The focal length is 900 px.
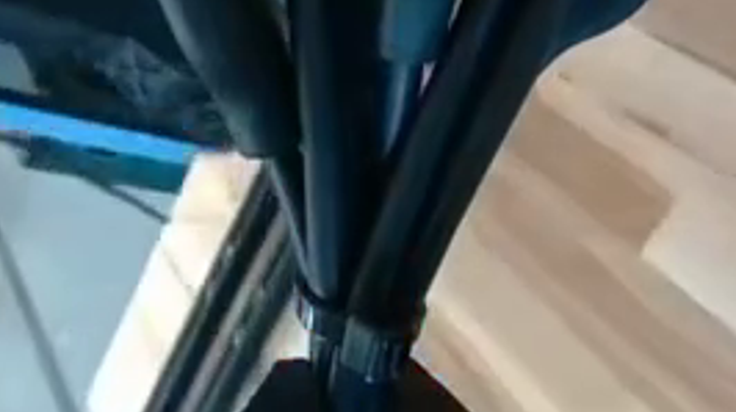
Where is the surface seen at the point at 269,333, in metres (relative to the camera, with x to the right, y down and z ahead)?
(-0.073, 0.094, 0.650)

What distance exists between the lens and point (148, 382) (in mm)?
733

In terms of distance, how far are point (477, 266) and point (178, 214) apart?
1.089 ft

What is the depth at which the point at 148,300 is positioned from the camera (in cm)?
77.0

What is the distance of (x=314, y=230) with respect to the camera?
0.302 feet

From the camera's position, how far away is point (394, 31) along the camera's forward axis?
86mm

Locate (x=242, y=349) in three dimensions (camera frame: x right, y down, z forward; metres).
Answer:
(-0.094, 0.106, 0.651)

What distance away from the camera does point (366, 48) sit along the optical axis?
8.8cm

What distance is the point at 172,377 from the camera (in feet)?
2.31

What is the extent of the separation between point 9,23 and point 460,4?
1.281 feet

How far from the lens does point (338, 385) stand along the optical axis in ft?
0.30

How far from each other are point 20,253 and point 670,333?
10.550 ft

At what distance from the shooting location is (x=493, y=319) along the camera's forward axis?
50.5 centimetres

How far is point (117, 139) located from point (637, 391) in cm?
136.4

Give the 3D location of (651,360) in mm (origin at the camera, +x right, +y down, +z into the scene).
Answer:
(132, 74, 433)

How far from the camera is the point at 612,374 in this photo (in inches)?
17.56

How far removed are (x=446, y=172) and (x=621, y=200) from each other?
0.39m
